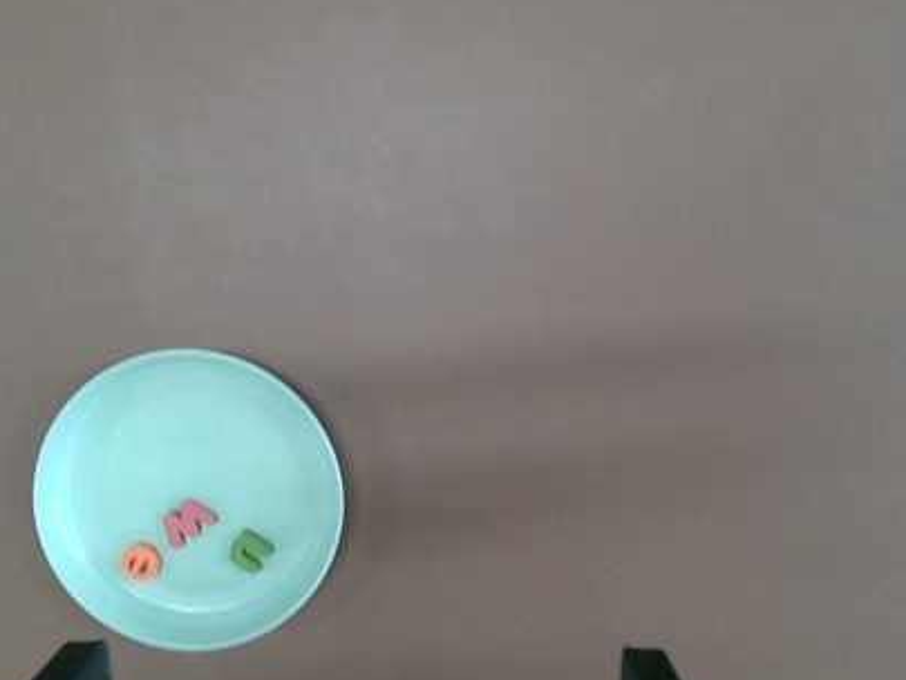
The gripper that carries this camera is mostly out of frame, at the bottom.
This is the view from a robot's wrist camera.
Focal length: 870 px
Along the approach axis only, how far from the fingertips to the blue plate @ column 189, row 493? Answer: 405 mm
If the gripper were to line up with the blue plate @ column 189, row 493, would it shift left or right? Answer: left
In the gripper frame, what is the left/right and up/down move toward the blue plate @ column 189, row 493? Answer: left: 146 mm; down: 82 mm
